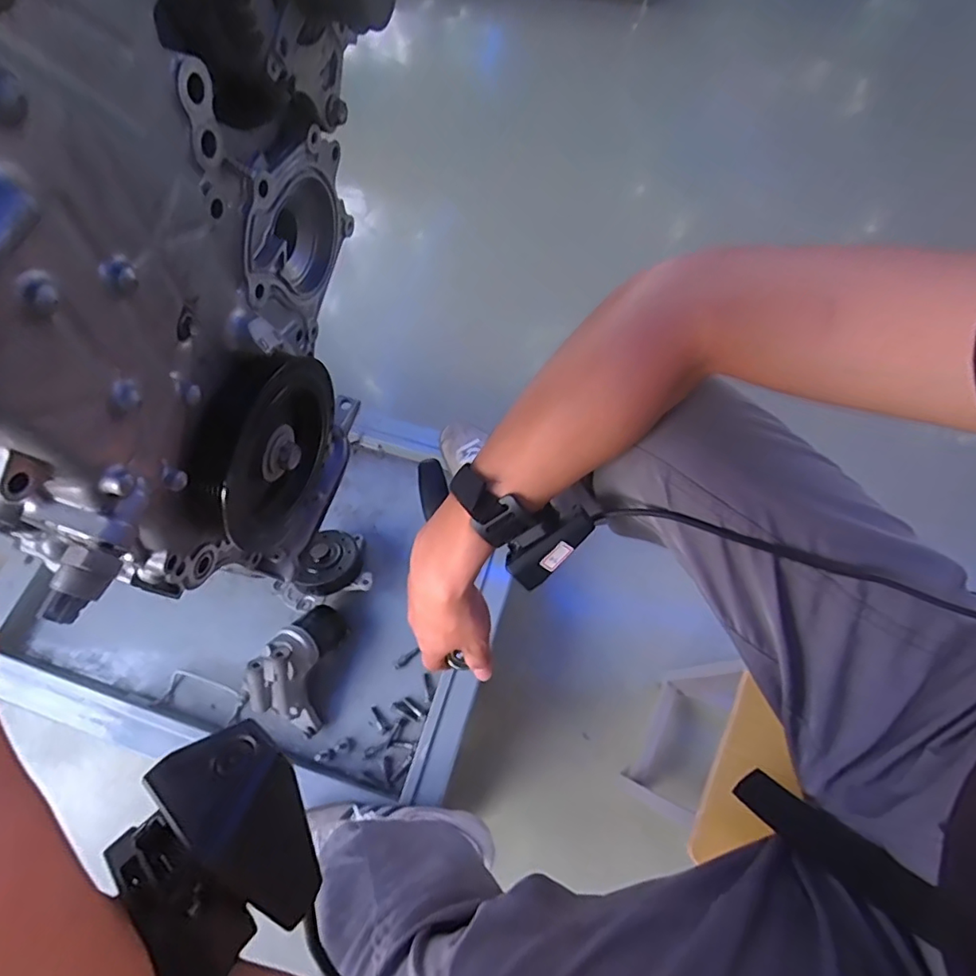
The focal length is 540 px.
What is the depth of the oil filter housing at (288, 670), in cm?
76.8
